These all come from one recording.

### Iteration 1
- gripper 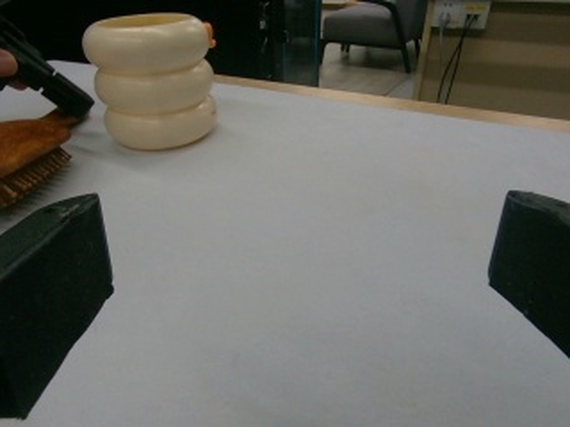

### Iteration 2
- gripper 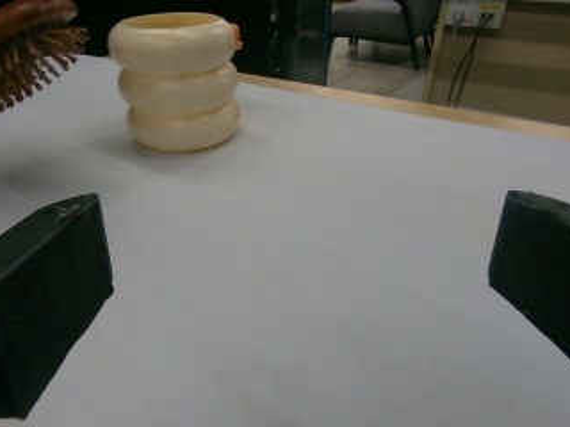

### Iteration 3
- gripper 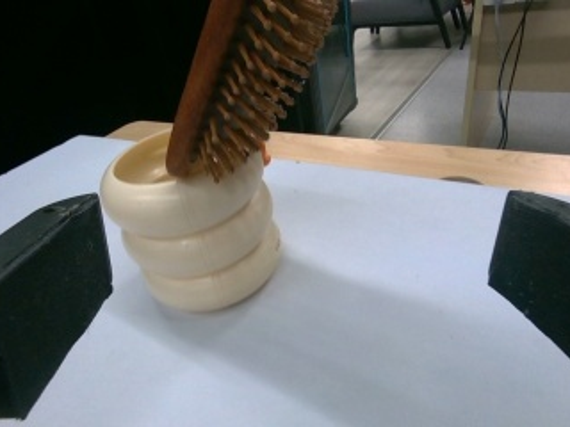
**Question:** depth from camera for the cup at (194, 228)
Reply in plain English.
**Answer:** The camera is 21.6 centimetres from the cup at (194, 228).

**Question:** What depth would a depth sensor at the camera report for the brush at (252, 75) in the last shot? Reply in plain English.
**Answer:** 16.6 centimetres or so.

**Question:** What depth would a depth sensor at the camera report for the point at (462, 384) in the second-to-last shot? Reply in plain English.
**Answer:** Roughly 16.0 centimetres from the viewpoint.

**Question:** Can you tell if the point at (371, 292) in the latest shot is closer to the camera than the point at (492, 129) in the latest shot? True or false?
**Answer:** true

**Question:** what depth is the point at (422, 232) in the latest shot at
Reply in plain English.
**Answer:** Roughly 28.9 centimetres from the viewpoint.

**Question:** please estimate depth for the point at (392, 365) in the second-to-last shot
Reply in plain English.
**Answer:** Maybe 16.8 centimetres.

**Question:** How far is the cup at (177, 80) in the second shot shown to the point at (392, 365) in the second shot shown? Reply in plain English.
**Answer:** Around 25.0 centimetres, point to point.

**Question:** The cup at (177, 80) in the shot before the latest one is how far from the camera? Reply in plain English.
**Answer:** Approximately 29.8 centimetres.

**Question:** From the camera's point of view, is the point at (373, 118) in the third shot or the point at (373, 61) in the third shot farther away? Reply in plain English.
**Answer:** It would be the point at (373, 61) in the third shot.

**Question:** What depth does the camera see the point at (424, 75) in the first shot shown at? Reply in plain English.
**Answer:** It's about 146.8 centimetres away.

